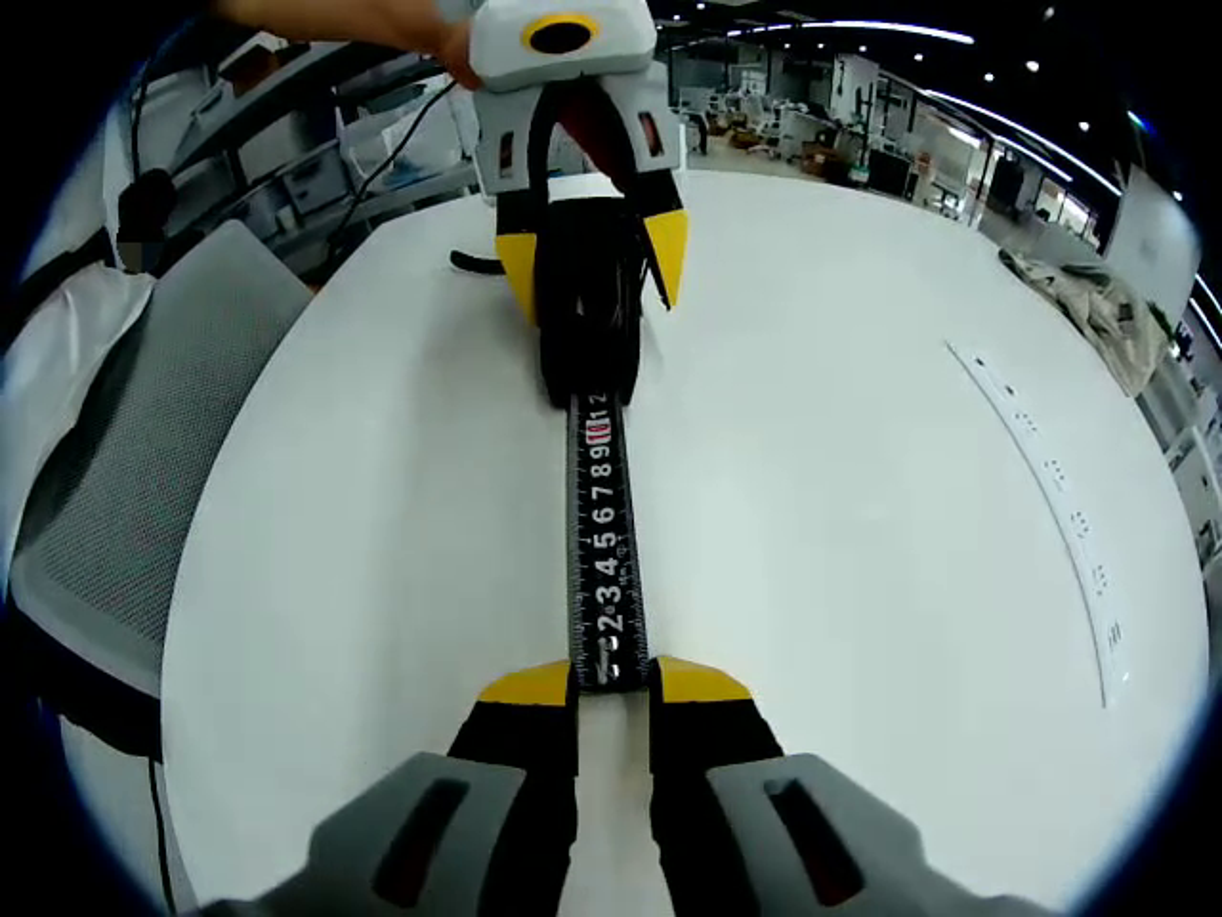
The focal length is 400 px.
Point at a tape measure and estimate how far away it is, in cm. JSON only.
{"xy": [608, 648], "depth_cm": 11.5}
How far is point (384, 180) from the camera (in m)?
0.711
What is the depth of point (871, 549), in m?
0.143
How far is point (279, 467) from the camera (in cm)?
18.5
